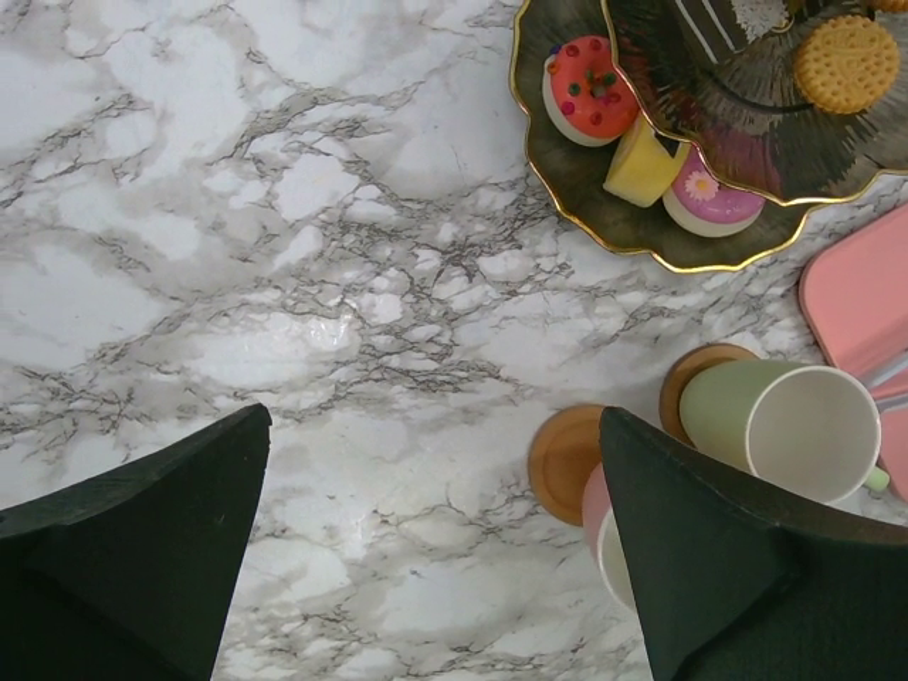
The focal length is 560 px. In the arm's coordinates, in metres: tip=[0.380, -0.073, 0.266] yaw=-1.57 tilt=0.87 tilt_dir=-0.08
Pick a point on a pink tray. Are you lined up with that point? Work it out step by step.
Pink tray: at (856, 283)
Where the gripper would land if it went straight down: (416, 372)
Gap right in the picture ~ 0.331 m
Gap up in the picture ~ 0.067 m
Picture right, in the arm's axes = (cos(yaw), sin(yaw)) = (cos(-1.57), sin(-1.57)) = (0.001, -1.000)
Picture up, in the arm's axes = (-sin(yaw), cos(yaw)) = (1.000, 0.001)
Move = gap right * picture right + gap up * picture up = 0.331 * (0.001, -1.000) + 0.067 * (1.000, 0.001) = (0.067, -0.331) m
Target = tip + move = (0.380, -0.073) + (0.067, -0.331) = (0.447, -0.404) m
Length of the move = sqrt(0.067**2 + (-0.331)**2) = 0.338 m
Lined up (within 0.02 m)? 0.338 >= 0.02, so no
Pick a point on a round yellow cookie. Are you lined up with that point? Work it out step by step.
Round yellow cookie: at (846, 63)
Where the gripper would land if it went straight down: (416, 372)
Gap right in the picture ~ 0.209 m
Gap up in the picture ~ 0.159 m
Picture right, in the arm's axes = (cos(yaw), sin(yaw)) = (cos(-1.57), sin(-1.57)) = (0.001, -1.000)
Picture up, in the arm's axes = (-sin(yaw), cos(yaw)) = (1.000, 0.001)
Move = gap right * picture right + gap up * picture up = 0.209 * (0.001, -1.000) + 0.159 * (1.000, 0.001) = (0.159, -0.209) m
Target = tip + move = (0.380, -0.073) + (0.159, -0.209) = (0.539, -0.282) m
Length of the move = sqrt(0.159**2 + (-0.209)**2) = 0.263 m
Lined up (within 0.02 m)? 0.263 >= 0.02, so no
